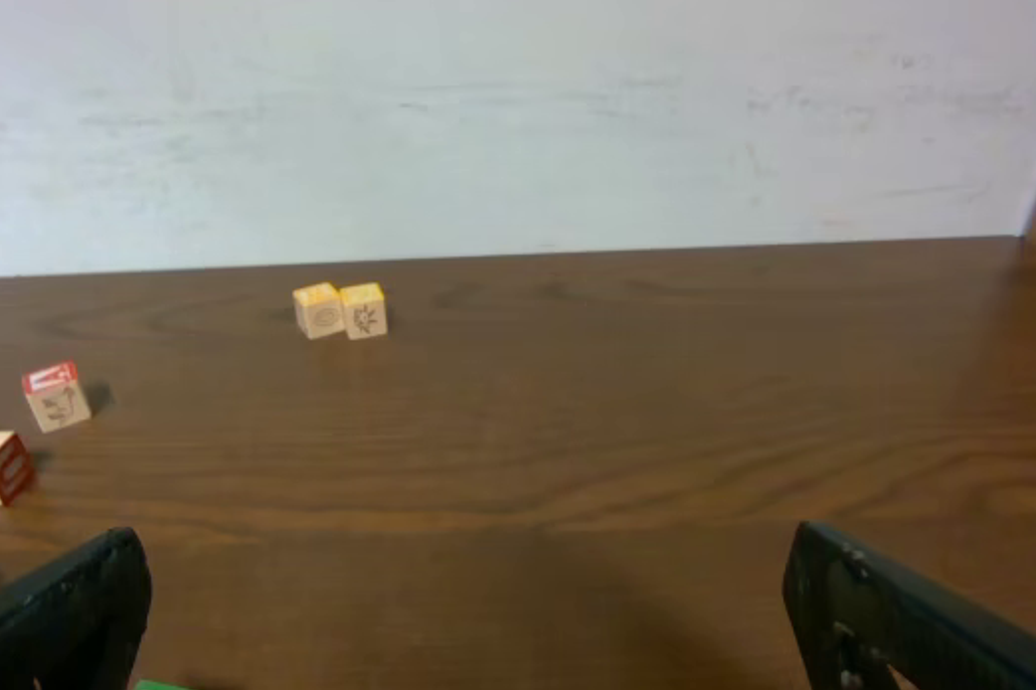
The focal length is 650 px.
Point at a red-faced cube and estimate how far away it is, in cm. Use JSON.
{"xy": [52, 394], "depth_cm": 40.1}
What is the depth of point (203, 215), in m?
0.60
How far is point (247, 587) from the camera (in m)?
0.30
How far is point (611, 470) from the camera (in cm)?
35.5
